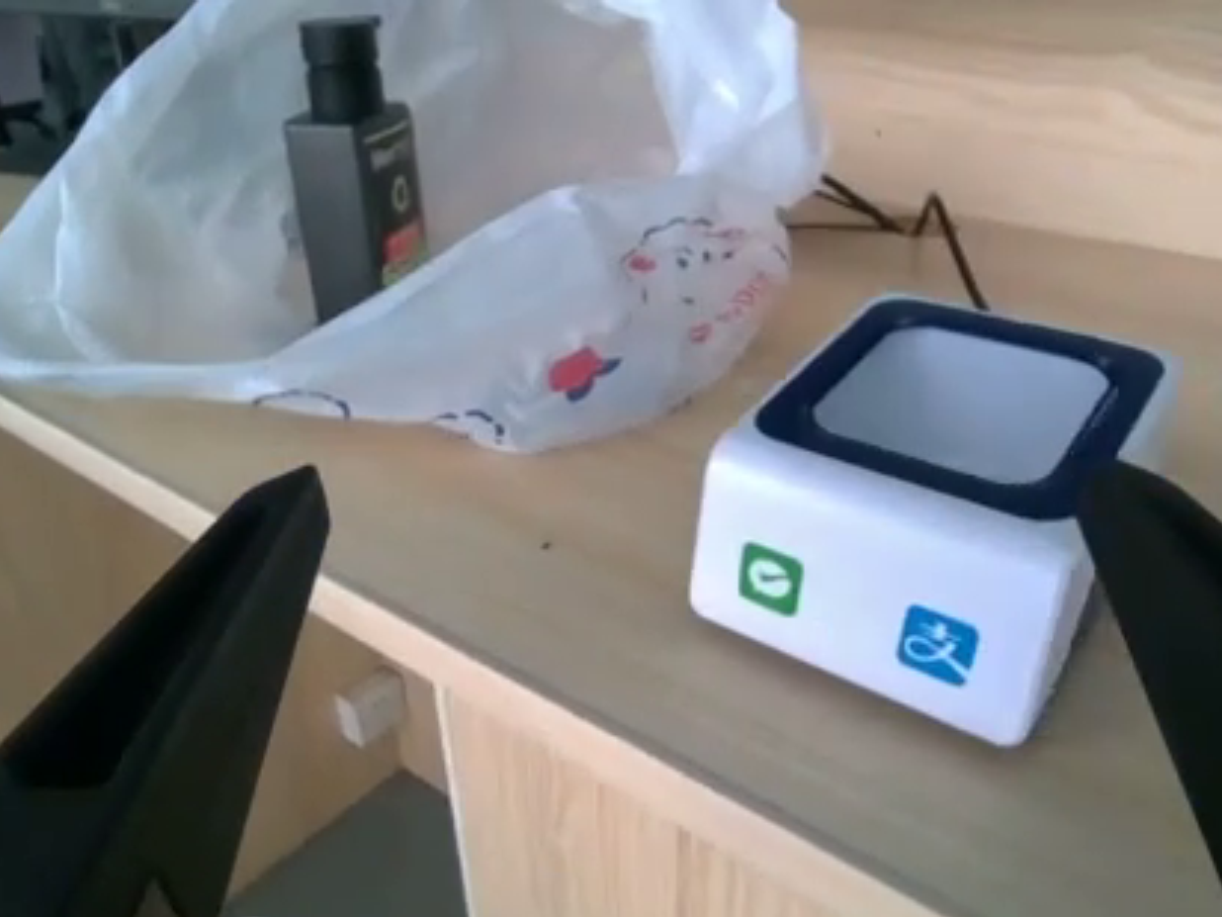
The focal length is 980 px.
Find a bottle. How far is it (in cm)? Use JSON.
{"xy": [351, 135], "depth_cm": 39.0}
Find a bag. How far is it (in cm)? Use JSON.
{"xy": [615, 117], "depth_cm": 48.7}
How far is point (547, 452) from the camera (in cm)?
35.9
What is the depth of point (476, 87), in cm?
48.2
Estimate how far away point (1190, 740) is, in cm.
9.9
